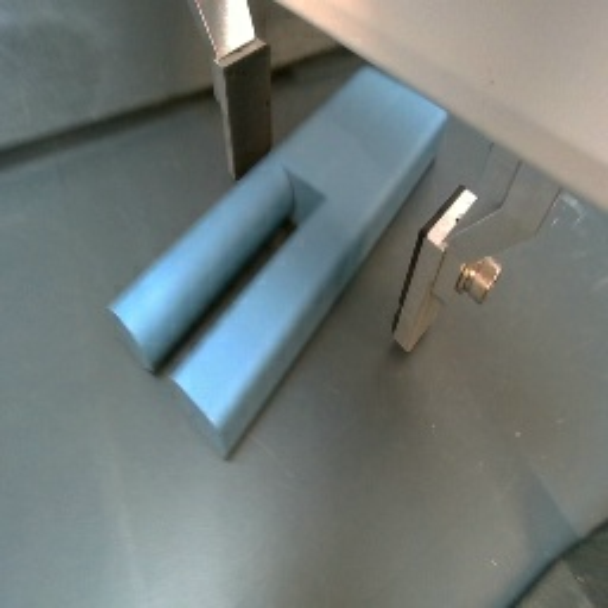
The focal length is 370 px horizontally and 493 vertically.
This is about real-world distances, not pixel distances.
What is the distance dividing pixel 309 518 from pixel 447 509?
0.134ft

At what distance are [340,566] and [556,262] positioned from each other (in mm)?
131

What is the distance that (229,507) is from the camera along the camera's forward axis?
10.8 cm

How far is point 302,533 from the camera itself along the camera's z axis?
10.5cm

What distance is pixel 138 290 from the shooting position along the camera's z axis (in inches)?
4.82

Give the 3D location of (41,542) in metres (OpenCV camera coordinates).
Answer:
(-0.071, 0.049, 0.102)

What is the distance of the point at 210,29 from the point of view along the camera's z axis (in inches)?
5.47

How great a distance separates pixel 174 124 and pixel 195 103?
0.016m

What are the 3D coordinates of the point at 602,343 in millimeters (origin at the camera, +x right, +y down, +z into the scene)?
(114, 10, 138)

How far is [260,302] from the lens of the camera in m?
0.117

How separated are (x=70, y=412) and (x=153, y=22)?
0.488 ft

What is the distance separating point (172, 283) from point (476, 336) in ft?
0.361

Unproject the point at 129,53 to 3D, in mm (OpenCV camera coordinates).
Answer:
(-84, -95, 184)

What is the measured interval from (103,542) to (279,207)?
4.01 inches

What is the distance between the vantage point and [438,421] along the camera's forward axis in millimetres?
122

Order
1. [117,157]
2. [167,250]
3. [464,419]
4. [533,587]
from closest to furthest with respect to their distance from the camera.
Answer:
[533,587]
[464,419]
[167,250]
[117,157]

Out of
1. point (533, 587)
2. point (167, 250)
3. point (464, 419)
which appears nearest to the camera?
point (533, 587)

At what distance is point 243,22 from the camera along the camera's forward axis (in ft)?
0.475

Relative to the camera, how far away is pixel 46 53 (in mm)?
171

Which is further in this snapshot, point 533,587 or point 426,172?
point 426,172

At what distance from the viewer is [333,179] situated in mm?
146

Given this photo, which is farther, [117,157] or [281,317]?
[117,157]

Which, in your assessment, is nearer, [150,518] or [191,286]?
[150,518]
